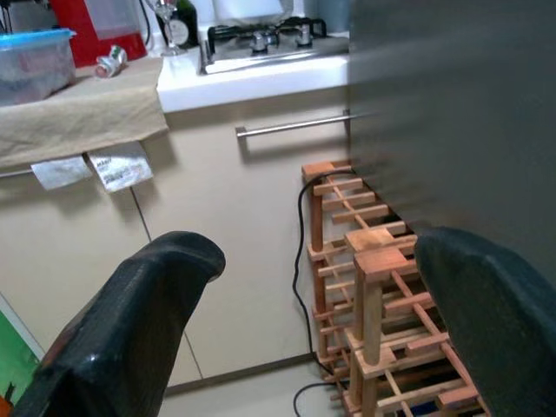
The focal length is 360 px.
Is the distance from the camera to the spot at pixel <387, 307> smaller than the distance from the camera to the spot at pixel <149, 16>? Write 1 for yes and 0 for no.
1
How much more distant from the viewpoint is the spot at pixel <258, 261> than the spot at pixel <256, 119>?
6.0 in
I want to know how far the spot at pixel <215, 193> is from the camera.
24.7 in
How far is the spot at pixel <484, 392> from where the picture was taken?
3.0 in
